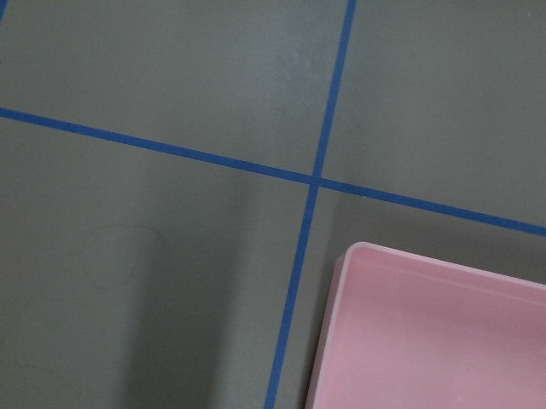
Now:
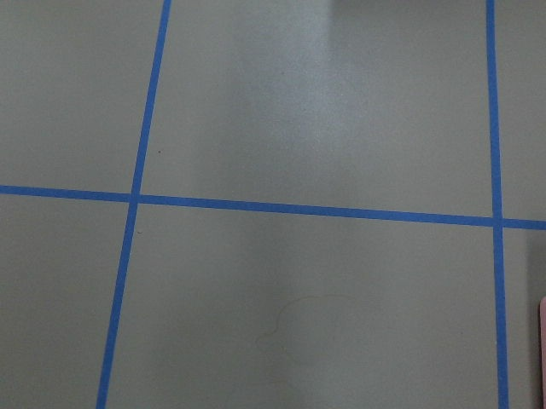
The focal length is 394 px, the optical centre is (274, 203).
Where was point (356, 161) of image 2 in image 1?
[193, 102]
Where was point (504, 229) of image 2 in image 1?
[320, 188]
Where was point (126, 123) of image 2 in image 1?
out of view
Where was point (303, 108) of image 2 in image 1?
[152, 42]
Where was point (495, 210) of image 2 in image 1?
[315, 169]
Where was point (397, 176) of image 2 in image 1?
[230, 123]
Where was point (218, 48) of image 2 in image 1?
out of view
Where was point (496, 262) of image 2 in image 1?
[304, 217]
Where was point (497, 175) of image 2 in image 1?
[326, 137]
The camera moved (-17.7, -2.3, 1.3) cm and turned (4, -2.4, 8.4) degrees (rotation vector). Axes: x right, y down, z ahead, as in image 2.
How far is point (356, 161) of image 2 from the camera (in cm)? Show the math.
Same point in image 1: (193, 102)
Lens distortion: small
Without the rotation = (193, 102) rotated by (-4, 2.4, -8.4) degrees = (199, 143)
Disparity in x = 199 - 356 = -157 px
Pixels from centre = 199 - 274 = -75 px
Depth = (focal length * move right - pixels from centre * move ahead) / disparity = (394 * (-17.7) - (-75) * 1.3) / (-157) = (-6973.8 - (-97.5)) / (-157) = -6876.3 / (-157) = 43.8 cm
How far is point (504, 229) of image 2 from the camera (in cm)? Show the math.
Same point in image 1: (320, 188)
Lens distortion: small
Without the rotation = (320, 188) rotated by (-4, 2.4, -8.4) degrees = (336, 208)
Disparity in x = 336 - 504 = -168 px
Pixels from centre = 336 - 274 = 62 px
Depth = (focal length * move right - pixels from centre * move ahead) / disparity = (394 * (-17.7) - 62 * 1.3) / (-168) = (-6973.8 - 80.6) / (-168) = -7054.4 / (-168) = 42.0 cm
